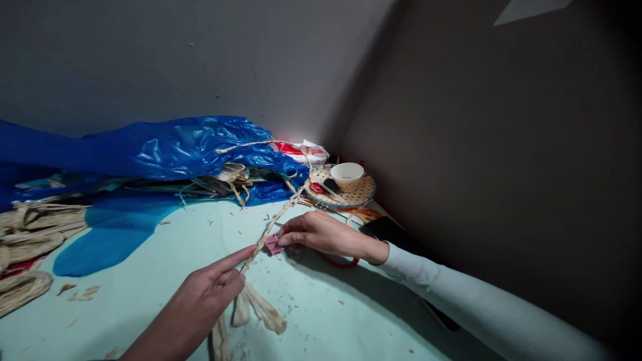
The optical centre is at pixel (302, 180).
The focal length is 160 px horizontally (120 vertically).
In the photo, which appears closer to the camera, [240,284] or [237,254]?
[240,284]

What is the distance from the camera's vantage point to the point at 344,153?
1.860 feet

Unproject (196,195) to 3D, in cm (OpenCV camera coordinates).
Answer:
(-22.1, 4.1, 32.6)

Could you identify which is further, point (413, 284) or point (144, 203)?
point (144, 203)

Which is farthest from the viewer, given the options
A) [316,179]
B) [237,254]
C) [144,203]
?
[316,179]

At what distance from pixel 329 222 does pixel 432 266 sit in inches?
4.72

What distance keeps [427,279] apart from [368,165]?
13.55 inches

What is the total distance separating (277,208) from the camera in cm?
33.8

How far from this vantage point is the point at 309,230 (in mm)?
220

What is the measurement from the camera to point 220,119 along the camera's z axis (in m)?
0.36

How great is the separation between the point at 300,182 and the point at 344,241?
21.6 centimetres

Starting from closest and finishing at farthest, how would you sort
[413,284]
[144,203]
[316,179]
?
1. [413,284]
2. [144,203]
3. [316,179]

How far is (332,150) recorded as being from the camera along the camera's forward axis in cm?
54.4

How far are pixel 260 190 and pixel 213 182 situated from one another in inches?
3.99

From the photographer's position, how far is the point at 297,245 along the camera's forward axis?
245 mm

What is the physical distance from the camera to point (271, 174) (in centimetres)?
40.4

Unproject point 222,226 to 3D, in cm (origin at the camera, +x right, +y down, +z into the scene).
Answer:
(-14.4, 10.9, 28.0)

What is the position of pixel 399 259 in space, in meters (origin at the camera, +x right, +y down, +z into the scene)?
(0.104, 0.112, 0.167)

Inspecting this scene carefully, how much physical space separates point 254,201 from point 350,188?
23.2cm

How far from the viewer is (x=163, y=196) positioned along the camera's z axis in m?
0.31

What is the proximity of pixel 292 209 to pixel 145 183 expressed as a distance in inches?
12.02

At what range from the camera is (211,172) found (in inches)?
10.53
